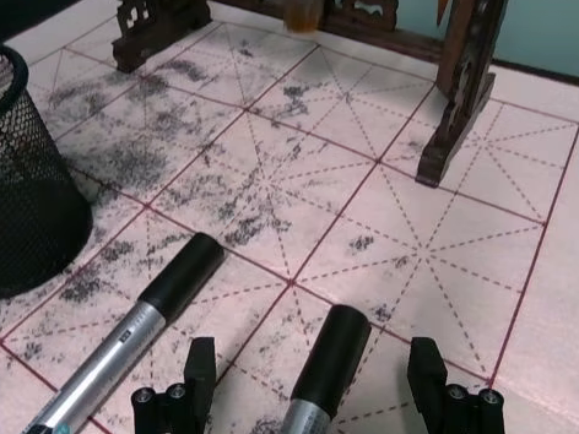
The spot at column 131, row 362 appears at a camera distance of 0.214 meters.
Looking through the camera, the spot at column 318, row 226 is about 0.266 meters away.
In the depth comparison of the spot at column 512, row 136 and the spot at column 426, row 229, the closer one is the spot at column 426, row 229.
